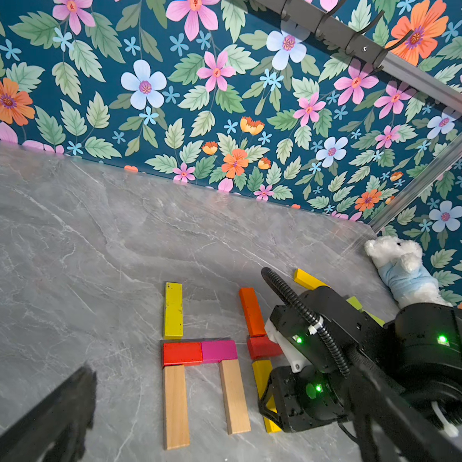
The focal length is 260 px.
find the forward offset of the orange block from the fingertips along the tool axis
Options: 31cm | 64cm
31cm

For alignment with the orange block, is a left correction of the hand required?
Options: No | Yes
No

